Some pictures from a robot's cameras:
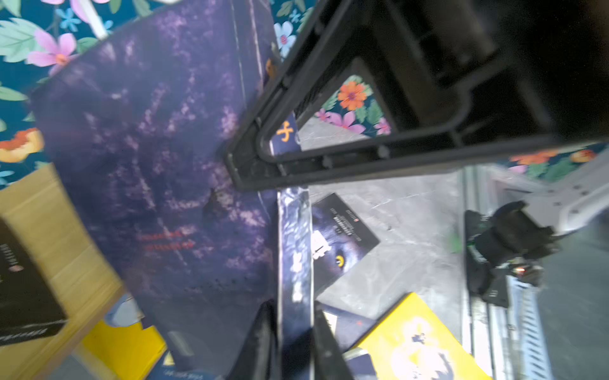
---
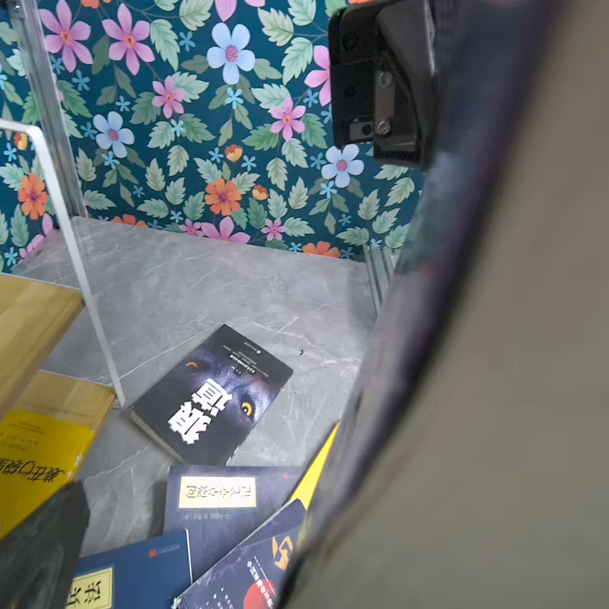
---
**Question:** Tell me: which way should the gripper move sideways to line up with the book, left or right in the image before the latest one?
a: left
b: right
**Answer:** b

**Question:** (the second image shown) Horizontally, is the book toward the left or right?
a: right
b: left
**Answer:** b

